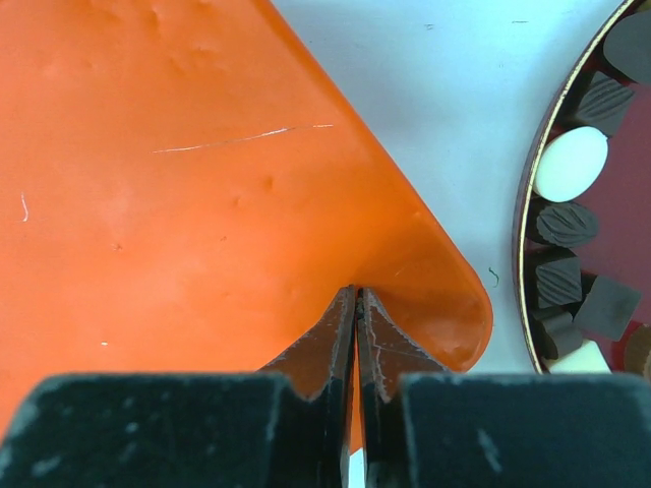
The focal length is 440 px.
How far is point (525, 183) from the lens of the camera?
19.3 cm

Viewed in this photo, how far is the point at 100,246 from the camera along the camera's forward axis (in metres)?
0.151

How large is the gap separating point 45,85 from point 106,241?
0.051m

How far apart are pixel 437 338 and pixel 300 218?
6.2cm

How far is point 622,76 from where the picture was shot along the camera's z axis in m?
0.189

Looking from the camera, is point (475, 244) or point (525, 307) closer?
point (525, 307)

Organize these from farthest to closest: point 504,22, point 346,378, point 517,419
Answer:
point 504,22
point 346,378
point 517,419

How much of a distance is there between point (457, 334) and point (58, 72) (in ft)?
0.498

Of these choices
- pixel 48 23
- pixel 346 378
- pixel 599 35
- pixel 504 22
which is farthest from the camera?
pixel 504 22

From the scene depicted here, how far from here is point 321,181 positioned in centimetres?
14.3

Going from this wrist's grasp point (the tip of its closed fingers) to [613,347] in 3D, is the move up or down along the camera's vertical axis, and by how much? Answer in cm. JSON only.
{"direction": "down", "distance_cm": 3.7}

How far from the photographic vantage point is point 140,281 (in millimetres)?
152

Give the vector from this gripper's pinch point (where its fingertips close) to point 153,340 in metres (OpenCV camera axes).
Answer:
(-0.069, 0.016, 0.006)

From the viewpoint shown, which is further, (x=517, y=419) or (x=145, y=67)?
(x=145, y=67)

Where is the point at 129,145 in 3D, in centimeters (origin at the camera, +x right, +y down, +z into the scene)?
(-6.2, -3.1, 14.4)

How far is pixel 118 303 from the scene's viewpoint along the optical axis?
0.154 m

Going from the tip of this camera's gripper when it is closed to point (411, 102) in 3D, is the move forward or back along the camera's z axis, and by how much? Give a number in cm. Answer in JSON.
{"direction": "forward", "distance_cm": 5.5}

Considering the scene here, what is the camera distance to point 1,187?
0.485 ft

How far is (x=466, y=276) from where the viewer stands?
0.144 metres

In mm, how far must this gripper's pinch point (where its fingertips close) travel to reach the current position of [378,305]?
28

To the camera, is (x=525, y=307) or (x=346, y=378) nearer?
(x=346, y=378)

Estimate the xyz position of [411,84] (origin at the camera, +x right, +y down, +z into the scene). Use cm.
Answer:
(4.0, -7.4, 20.2)

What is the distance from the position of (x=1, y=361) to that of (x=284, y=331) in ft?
0.318

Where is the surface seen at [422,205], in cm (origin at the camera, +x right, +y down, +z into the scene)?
(3.2, -1.3, 14.3)

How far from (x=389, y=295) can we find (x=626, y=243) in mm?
148

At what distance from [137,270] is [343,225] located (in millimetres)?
70

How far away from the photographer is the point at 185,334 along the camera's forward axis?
0.155 metres
